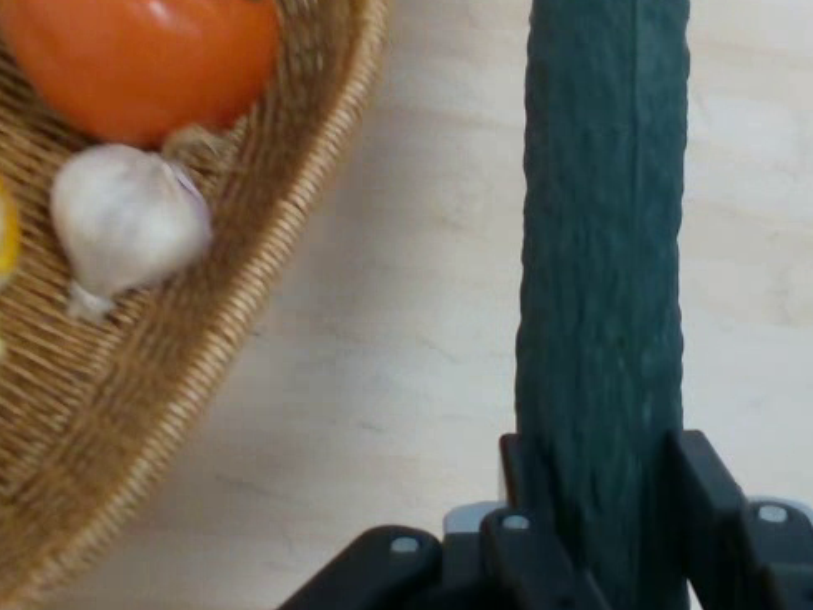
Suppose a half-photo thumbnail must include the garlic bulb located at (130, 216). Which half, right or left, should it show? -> Left
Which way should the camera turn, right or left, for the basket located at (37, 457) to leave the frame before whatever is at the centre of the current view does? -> Right
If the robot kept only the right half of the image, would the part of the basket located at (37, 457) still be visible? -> No
